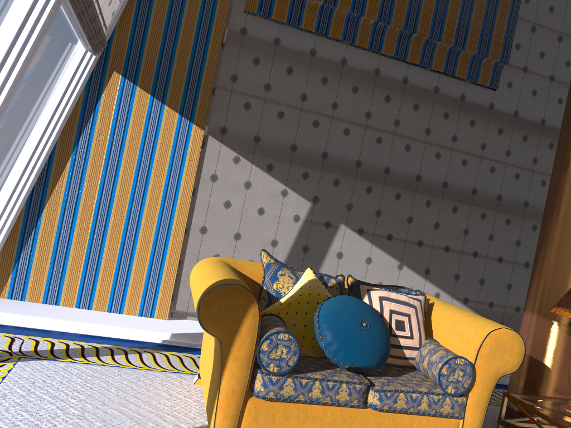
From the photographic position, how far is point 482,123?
16.7ft

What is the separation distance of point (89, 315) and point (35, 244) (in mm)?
724

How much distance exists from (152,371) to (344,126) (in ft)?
9.04

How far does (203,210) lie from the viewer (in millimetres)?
4388

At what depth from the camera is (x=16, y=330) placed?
357cm

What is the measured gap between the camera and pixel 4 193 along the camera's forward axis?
34.5 ft

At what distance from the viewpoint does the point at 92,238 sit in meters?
4.13

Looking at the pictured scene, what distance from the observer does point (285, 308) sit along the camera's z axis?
278cm

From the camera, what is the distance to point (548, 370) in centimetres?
337

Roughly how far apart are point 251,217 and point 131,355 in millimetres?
1605

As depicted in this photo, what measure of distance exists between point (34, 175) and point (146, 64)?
1273mm

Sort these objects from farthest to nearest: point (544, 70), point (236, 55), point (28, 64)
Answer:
1. point (544, 70)
2. point (236, 55)
3. point (28, 64)

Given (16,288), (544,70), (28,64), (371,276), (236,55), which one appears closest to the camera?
(28,64)

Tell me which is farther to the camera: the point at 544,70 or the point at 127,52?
the point at 544,70

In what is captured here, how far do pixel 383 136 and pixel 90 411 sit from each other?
3.47 meters

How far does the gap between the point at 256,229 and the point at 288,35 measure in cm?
180

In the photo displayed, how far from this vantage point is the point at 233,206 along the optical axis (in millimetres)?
4459

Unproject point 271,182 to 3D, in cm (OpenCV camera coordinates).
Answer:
(-23, -34, 454)

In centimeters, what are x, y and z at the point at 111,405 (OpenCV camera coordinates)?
(-99, 100, 265)

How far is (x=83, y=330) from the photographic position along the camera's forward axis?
3.74 m

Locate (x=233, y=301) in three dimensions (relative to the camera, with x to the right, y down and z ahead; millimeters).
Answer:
(-295, 391, 2345)

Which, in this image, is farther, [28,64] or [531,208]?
[531,208]

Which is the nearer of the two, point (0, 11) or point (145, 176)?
point (145, 176)
